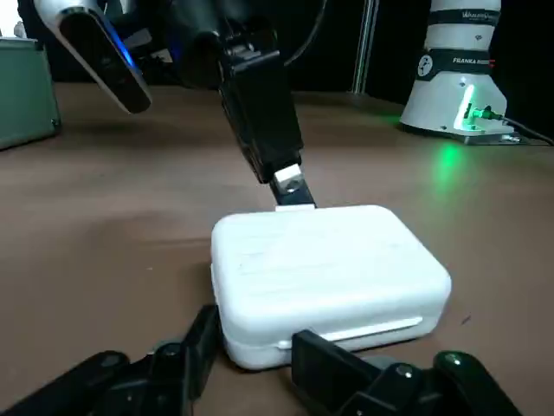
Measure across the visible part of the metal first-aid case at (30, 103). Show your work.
Actual span ≈ 12.2 cm
Opposite edges: (30, 39), (30, 140)
Apparent span = 140 - 39 = 101 px
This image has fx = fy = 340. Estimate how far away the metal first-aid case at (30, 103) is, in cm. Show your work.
Depth = focal length * actual span / apparent span = 340 * 12.2 / 101 = 41.1 cm
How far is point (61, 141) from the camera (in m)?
0.45
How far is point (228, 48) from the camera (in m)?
0.16
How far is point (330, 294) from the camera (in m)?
0.14
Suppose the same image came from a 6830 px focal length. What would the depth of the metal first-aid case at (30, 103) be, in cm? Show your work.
Depth = focal length * actual span / apparent span = 6830 * 12.2 / 101 = 825.0 cm
